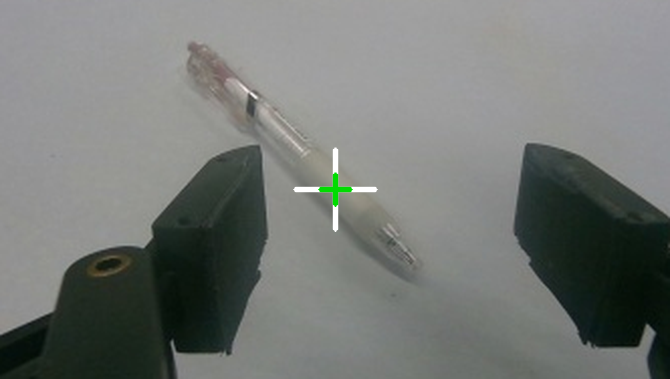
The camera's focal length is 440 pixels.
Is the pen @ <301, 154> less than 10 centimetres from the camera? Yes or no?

no

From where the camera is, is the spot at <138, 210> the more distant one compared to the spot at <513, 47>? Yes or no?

no

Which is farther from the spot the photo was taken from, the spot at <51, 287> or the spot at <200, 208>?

spot at <51, 287>

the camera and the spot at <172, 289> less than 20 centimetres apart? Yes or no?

yes

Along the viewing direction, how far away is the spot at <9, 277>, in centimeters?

14.7

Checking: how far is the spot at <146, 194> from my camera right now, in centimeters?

16.3

